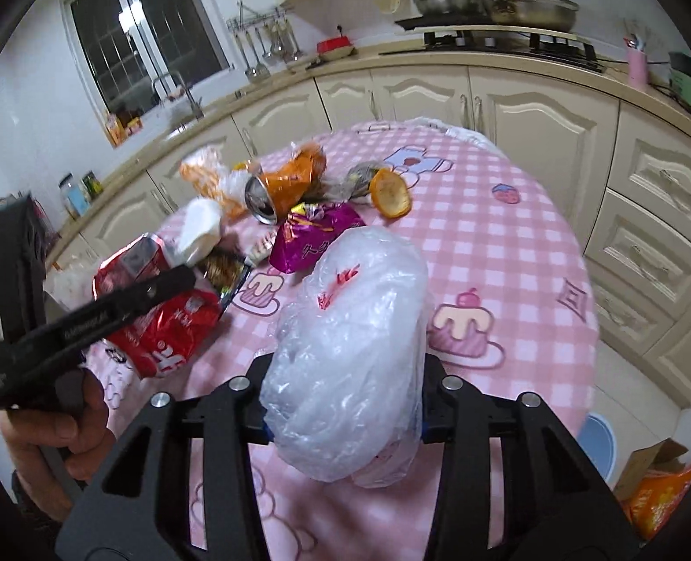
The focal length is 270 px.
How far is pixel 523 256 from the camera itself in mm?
161

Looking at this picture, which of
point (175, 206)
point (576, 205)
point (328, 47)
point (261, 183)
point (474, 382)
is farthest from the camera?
point (328, 47)

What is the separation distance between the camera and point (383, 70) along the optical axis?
2.342 feet

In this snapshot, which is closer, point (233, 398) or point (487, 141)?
point (233, 398)

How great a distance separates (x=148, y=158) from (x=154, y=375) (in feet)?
3.543

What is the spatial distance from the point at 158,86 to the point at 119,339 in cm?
180.2

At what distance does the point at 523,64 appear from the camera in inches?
14.01

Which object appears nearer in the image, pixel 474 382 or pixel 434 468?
pixel 434 468

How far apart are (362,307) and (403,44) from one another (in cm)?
163.8

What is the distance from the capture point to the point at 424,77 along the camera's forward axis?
619 mm

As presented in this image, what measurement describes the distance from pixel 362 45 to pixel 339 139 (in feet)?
5.014

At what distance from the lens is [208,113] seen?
1190 mm

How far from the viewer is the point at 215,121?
2.951 feet

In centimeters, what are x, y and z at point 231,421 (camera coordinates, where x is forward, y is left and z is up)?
(6.4, 3.1, -4.0)

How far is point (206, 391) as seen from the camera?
163mm

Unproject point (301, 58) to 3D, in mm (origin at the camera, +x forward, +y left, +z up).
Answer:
(1252, 278, 1364)

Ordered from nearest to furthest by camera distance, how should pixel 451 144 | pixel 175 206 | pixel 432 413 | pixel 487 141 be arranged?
pixel 432 413
pixel 451 144
pixel 487 141
pixel 175 206

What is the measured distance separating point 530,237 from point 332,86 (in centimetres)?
115.4

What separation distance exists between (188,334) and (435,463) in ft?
0.578

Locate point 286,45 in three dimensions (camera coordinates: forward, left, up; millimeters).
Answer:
(1249, 389, 1520)

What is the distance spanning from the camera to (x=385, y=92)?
782mm

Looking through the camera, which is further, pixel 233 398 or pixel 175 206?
pixel 175 206

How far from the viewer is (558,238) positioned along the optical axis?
0.158 metres
